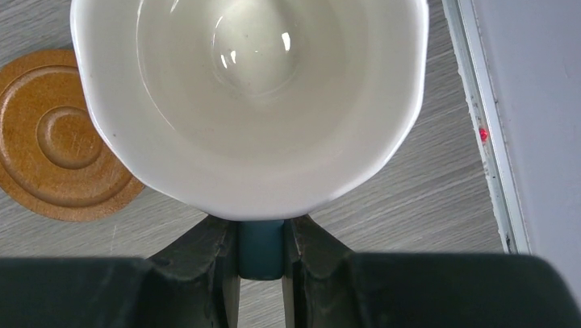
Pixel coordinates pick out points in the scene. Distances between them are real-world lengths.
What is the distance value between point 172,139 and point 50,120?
162mm

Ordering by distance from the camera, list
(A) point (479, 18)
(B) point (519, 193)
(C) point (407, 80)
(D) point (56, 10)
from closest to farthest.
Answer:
(C) point (407, 80)
(D) point (56, 10)
(A) point (479, 18)
(B) point (519, 193)

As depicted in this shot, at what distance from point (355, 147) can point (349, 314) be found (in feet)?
0.221

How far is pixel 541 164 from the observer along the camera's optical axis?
0.258 m

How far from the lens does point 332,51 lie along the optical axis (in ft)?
0.342

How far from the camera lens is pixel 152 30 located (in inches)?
3.64

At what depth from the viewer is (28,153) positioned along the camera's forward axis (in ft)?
0.687

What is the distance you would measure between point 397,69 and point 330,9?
2.8 cm

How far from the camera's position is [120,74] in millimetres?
89

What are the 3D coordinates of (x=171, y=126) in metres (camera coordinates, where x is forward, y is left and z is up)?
(0.098, 0.034, 0.011)

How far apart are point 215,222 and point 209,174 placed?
0.015m

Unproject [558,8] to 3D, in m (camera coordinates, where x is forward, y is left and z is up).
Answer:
(0.230, -0.170, 0.100)

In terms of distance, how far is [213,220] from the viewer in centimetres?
10.4

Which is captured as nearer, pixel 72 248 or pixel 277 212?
pixel 277 212

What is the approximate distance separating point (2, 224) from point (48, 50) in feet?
0.419

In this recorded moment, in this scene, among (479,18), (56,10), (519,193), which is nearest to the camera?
(56,10)

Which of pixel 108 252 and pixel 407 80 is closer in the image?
pixel 407 80

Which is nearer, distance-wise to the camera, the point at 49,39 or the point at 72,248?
the point at 49,39

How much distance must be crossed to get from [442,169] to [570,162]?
0.303ft

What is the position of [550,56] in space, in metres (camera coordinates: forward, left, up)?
(0.237, -0.171, 0.071)

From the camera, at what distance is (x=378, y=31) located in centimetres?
9.0

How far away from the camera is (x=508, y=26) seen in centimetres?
23.1

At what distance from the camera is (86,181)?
218 mm
